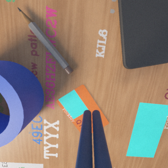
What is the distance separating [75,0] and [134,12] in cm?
7.9

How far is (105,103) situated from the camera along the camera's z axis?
0.15 meters

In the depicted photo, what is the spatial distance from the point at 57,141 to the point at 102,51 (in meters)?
0.18

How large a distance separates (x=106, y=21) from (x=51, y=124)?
186mm

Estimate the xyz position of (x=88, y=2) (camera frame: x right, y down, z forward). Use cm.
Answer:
(0.6, -10.7, 11.8)

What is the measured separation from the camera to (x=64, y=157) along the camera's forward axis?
0.587 ft

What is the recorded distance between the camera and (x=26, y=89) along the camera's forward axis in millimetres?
114

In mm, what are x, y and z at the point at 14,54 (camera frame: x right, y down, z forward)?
(-99, -43, 138)

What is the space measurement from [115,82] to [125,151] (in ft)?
0.47

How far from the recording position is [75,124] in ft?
0.53

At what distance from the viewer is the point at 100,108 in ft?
0.50

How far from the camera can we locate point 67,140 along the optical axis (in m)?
0.17

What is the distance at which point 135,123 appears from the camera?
157 millimetres

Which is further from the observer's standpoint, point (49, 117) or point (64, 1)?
point (49, 117)

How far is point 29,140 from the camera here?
17.2 centimetres

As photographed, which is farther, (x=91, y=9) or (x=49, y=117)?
(x=49, y=117)
